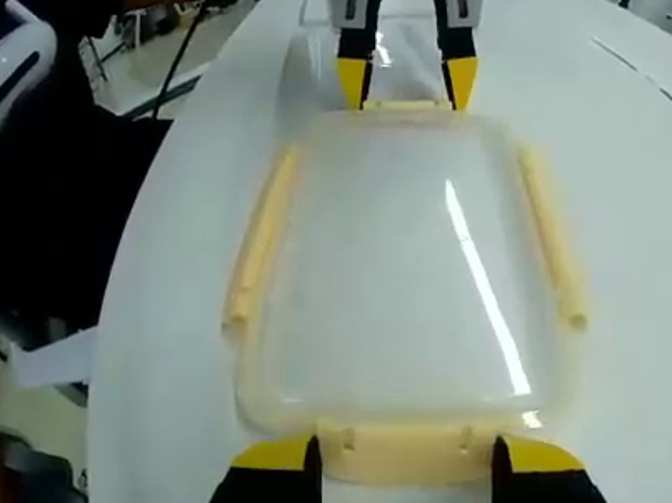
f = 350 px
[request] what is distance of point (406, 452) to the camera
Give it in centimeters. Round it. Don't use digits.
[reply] Eleven centimetres.
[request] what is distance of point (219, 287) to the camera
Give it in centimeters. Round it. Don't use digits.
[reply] Seventeen centimetres.
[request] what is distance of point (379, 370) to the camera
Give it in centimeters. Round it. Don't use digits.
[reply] Thirteen centimetres.
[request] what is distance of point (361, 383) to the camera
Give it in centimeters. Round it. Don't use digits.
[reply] Thirteen centimetres.
